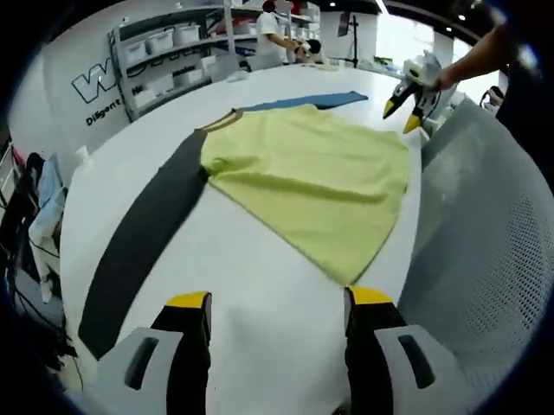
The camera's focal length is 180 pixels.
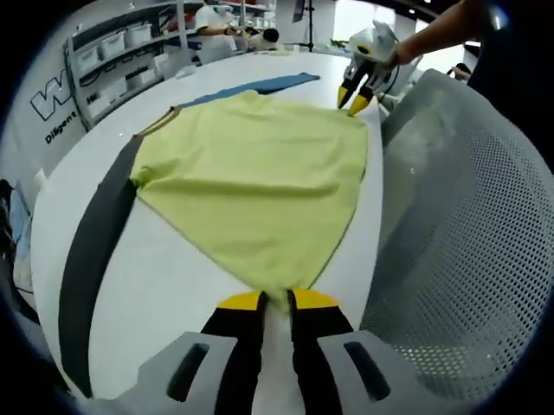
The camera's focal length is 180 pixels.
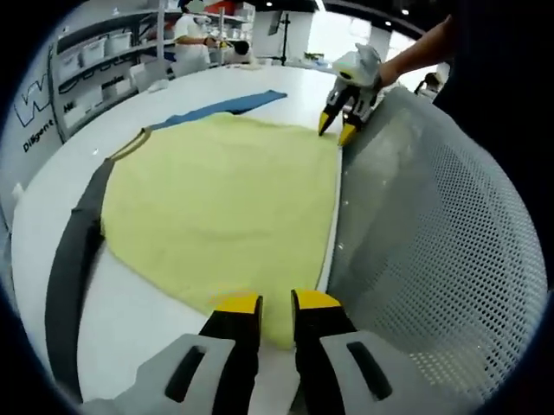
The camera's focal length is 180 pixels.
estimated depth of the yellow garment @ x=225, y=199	21.0 cm.
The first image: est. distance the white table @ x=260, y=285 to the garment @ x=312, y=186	12.6 cm.
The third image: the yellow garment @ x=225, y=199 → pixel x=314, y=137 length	22.5 cm.
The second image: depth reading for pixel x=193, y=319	10.7 cm.
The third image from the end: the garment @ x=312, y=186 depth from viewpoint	21.5 cm.
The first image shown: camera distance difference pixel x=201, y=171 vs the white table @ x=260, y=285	8.8 cm.
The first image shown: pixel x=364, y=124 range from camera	35.4 cm.
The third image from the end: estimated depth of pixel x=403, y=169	24.7 cm.
